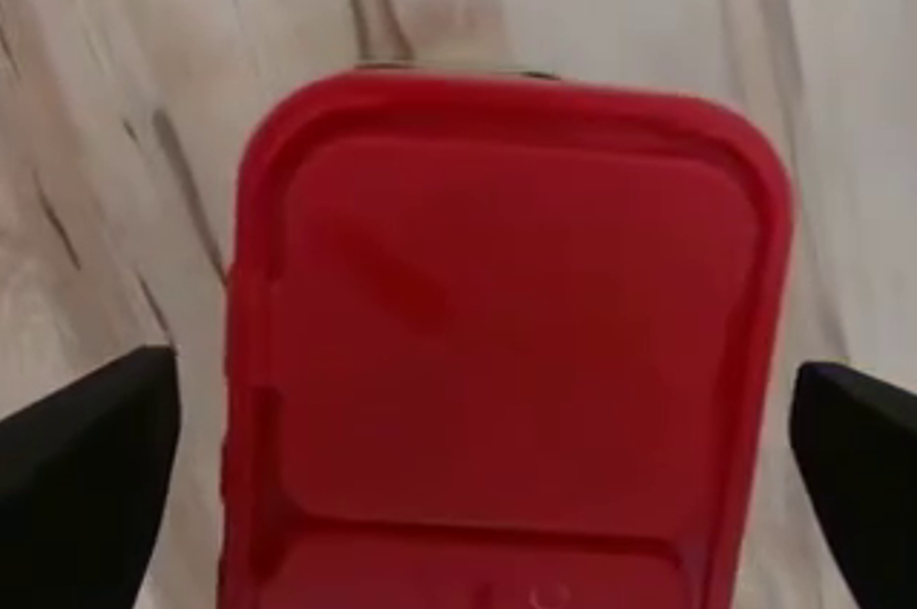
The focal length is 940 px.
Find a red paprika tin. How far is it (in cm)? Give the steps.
Pixel: (507, 403)
Edges: (229, 402), (760, 424)
Size in the image = sqrt((760 - 229)**2 + (424 - 402)**2) = 531 px
True size ~ 4.7 cm
Depth = focal length * true size / size in the image = 940 * 4.7 / 531 = 8.3 cm
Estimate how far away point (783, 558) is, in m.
0.176
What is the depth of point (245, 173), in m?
0.079
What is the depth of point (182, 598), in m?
0.176
